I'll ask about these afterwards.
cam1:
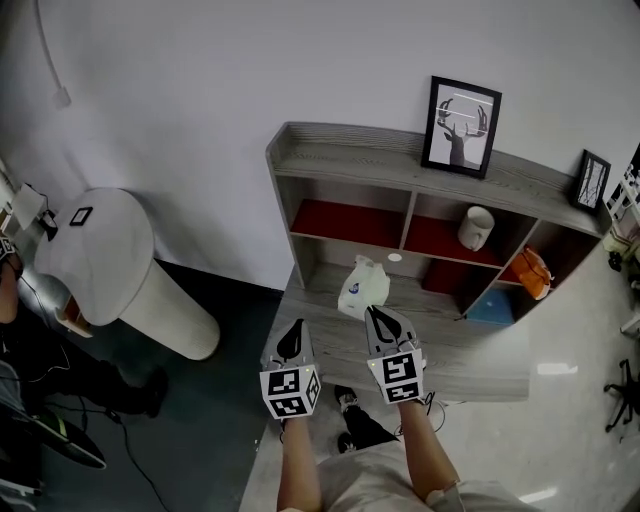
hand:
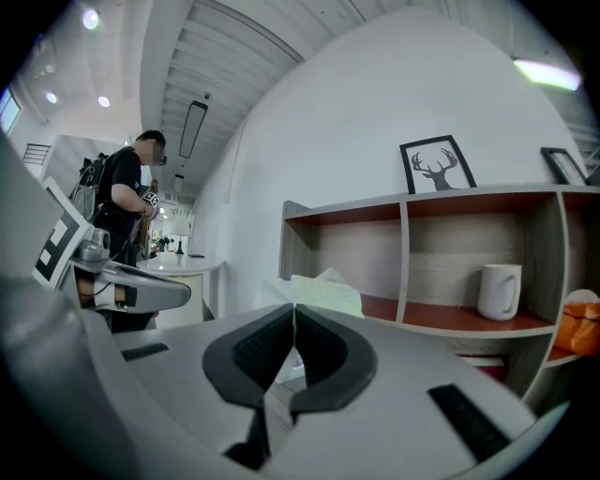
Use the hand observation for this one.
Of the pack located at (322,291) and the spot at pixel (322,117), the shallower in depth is the pack located at (322,291).
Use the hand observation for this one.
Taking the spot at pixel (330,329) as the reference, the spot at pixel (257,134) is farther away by 971mm.
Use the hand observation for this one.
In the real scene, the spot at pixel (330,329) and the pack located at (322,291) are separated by 56mm, point to point.
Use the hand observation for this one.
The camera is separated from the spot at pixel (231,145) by 1677mm.
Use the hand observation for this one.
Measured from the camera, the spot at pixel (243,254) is 875mm away.
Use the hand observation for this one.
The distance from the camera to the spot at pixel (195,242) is 2611mm.
